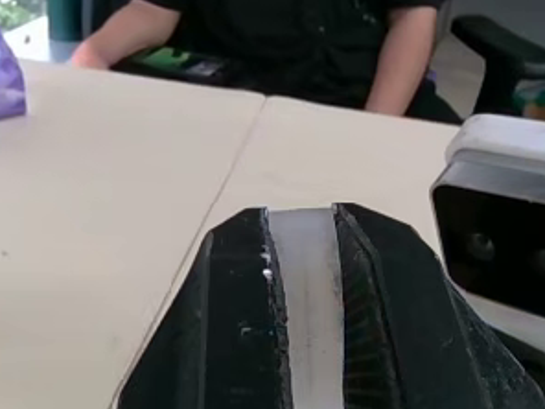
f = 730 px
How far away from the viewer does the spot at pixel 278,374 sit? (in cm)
About 6.5 centimetres.
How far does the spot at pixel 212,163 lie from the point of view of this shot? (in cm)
The camera is 59.9 centimetres from the spot at pixel 212,163.
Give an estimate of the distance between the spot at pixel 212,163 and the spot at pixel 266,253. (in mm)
Approximately 517 millimetres.
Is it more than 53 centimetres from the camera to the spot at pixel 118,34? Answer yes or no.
yes
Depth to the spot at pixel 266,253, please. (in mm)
Its depth is about 86 millimetres.
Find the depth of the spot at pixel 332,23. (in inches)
About 43.2 inches.
